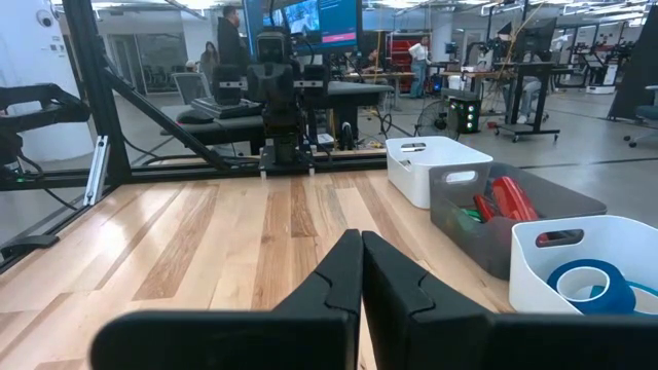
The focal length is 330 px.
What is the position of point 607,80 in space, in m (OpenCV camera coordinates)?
(4.258, -1.629, 5.099)

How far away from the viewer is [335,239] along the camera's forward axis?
1.581 ft

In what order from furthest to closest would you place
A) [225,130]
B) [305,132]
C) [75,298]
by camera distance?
[225,130] → [305,132] → [75,298]

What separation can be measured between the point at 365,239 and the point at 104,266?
45.7 centimetres

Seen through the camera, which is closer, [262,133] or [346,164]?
[346,164]

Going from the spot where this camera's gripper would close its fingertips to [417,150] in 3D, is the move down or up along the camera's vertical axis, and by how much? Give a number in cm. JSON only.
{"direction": "up", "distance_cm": 9.7}

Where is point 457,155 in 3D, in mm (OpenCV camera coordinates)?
(250, -61, 659)

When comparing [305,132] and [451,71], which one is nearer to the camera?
[305,132]

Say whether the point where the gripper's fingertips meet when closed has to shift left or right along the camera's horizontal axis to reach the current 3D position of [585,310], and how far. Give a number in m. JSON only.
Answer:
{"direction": "right", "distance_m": 0.213}

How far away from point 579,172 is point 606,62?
9.758 feet

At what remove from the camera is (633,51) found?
4321 mm

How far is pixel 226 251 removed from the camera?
18.02 inches

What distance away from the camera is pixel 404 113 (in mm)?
4720

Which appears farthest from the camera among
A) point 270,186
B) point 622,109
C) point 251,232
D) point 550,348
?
point 622,109

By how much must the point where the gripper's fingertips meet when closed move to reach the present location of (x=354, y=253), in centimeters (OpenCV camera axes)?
(-0.4, -0.1, -2.3)

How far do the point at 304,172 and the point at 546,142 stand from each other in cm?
440.6

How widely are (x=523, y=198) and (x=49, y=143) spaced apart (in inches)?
182.34

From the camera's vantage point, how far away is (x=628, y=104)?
4.461 meters

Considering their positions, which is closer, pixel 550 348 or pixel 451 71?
pixel 550 348

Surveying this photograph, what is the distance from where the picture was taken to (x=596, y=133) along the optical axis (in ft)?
14.767

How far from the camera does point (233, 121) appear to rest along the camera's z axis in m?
1.026

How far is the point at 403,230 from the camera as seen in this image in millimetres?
505

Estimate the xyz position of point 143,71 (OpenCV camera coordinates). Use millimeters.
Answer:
(-2414, -1494, 4308)

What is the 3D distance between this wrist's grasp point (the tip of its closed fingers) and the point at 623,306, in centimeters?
30.6

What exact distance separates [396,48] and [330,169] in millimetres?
4619

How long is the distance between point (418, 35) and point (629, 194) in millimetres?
3281

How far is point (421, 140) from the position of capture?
0.729m
